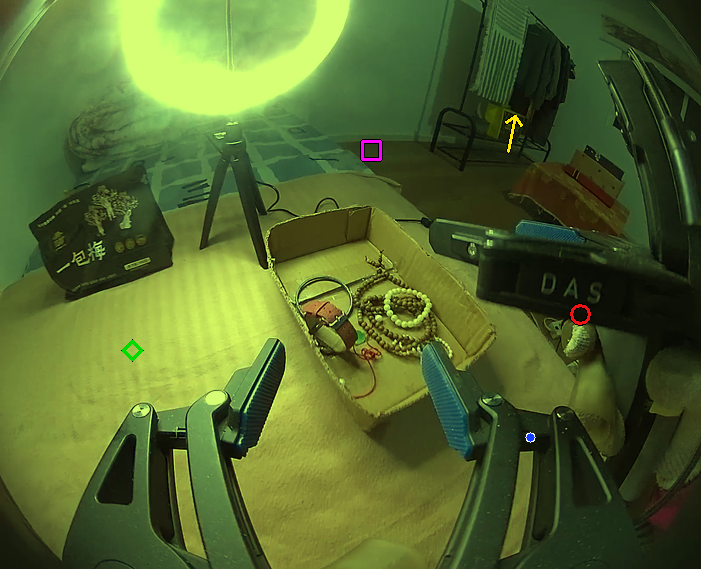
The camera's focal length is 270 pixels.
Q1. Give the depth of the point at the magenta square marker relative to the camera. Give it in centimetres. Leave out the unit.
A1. 165.7

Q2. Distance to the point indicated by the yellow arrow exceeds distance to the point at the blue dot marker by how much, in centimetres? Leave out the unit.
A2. 150.4

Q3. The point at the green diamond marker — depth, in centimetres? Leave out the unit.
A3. 24.4

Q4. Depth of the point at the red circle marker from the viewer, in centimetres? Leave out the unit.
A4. 6.2

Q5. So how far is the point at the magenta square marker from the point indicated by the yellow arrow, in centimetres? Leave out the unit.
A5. 123.4

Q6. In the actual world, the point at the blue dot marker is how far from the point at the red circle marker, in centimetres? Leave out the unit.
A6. 4.2

